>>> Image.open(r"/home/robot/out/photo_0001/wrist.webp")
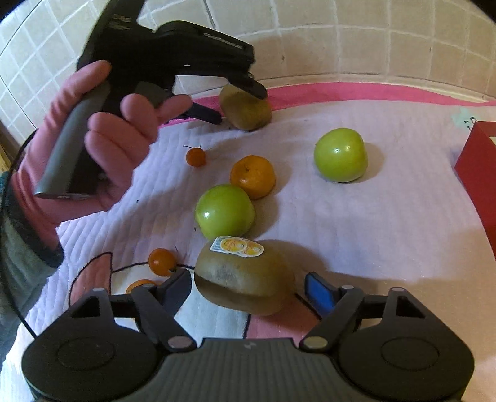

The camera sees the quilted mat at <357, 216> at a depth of 183 millimeters.
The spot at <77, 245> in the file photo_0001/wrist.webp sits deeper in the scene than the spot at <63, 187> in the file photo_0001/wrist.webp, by 119 millimeters.
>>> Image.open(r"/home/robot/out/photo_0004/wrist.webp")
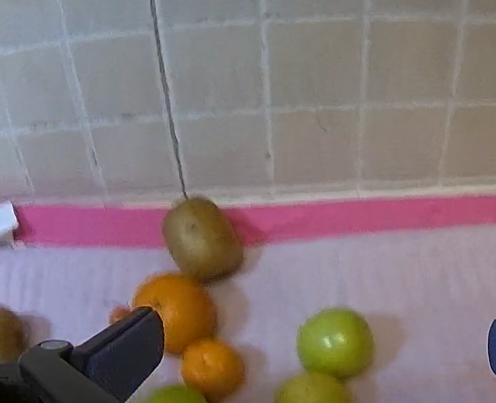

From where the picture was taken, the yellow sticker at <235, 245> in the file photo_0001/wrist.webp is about 142 millimeters away.
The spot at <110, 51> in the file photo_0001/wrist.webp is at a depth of 109 millimeters.
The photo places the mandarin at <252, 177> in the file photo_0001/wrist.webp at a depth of 198 millimeters.
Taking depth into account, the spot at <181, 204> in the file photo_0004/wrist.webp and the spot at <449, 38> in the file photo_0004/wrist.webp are 247 millimeters apart.
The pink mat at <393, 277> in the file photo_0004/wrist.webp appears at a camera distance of 385 millimeters.
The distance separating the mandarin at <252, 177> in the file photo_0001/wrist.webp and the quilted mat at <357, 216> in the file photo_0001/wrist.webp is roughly 98 millimeters.
